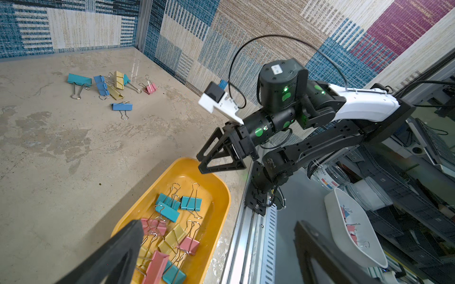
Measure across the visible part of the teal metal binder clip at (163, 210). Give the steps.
Real size ≈ 5.2 cm
Endpoints: (155, 205), (177, 218)
Size in the image = sqrt((177 - 155)^2 + (218 - 205)^2) = 26 px
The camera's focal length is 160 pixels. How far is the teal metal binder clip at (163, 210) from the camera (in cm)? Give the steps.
Distance from the camera = focal length * real size / size in the image = 160 * 5.2 / 26 = 32.0 cm
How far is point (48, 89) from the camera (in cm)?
40.4
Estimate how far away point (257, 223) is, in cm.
45.3
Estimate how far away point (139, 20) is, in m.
0.731
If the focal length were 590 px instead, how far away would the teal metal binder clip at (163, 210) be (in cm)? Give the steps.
Distance from the camera = focal length * real size / size in the image = 590 * 5.2 / 26 = 118.0 cm
